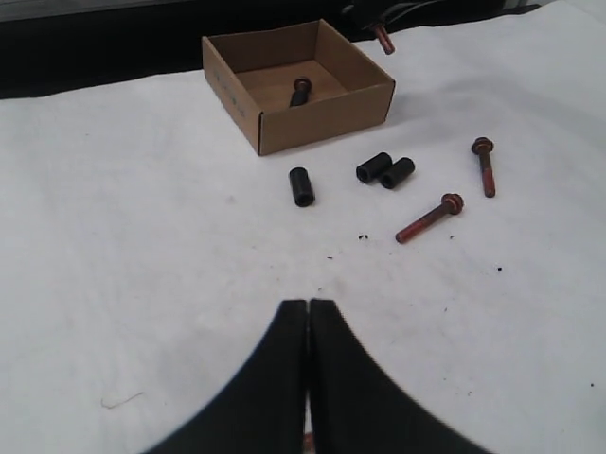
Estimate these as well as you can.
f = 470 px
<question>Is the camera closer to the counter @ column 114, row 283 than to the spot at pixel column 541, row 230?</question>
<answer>yes</answer>
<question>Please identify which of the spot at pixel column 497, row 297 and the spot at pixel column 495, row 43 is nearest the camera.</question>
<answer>the spot at pixel column 497, row 297</answer>
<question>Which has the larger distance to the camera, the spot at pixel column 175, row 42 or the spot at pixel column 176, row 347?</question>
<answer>the spot at pixel column 175, row 42</answer>
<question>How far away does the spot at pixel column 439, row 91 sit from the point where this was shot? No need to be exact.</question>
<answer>55 cm</answer>
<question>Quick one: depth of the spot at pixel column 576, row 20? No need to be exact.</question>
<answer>73 cm</answer>
